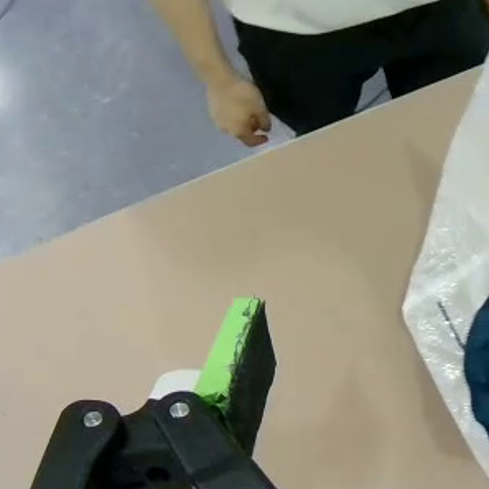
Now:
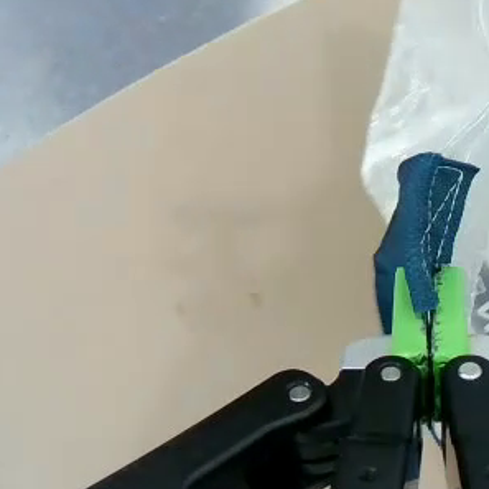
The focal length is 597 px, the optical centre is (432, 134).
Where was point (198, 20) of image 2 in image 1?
[206, 172]
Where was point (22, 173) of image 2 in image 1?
[51, 259]
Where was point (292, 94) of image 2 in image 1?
[291, 216]
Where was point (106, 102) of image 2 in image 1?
[132, 209]
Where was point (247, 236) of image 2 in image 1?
hidden
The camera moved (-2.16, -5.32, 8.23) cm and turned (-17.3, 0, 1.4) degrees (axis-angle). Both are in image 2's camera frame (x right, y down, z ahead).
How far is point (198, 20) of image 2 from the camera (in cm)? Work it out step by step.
Match in image 1: (206, 172)
Lens distortion: too large to triangulate
Depth ≈ 130.4 cm
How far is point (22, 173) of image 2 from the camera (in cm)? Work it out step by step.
Match in image 1: (51, 259)
Lens distortion: too large to triangulate
Depth ≈ 41.0 cm
